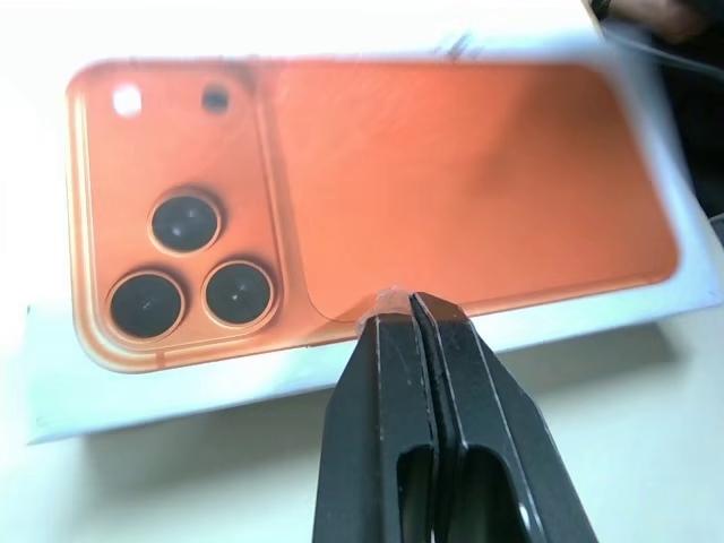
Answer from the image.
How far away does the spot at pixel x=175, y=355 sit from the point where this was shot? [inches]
4.1 in.
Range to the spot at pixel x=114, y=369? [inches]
4.0 in.
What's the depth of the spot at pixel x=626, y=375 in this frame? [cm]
15.1 cm.
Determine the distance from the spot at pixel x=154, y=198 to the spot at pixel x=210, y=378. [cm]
4.9 cm.
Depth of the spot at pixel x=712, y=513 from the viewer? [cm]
13.2 cm.
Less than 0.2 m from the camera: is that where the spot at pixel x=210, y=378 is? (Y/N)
Y.
